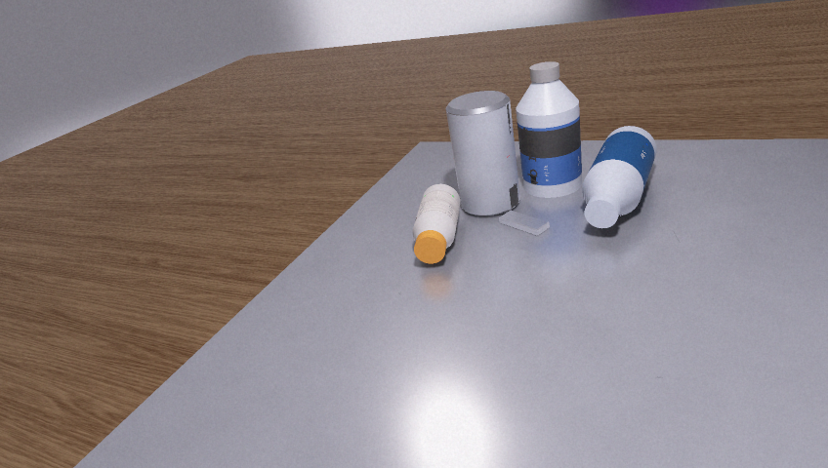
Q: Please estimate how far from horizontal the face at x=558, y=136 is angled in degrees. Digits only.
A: 90
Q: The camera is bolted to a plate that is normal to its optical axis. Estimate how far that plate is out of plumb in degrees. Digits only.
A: 29
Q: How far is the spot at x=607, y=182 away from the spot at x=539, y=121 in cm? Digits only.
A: 10.2
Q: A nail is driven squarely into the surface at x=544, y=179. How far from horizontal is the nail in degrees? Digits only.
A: 0
